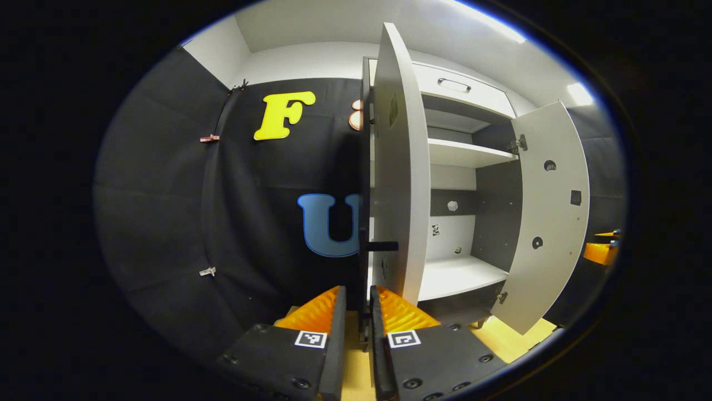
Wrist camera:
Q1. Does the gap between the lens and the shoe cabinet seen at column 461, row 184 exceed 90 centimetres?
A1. no

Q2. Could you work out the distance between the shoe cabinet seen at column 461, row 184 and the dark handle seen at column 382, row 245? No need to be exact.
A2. roughly 65 centimetres

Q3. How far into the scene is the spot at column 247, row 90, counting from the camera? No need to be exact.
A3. It's about 64 centimetres away.

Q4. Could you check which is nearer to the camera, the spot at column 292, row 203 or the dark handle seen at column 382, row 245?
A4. The dark handle seen at column 382, row 245 is in front.

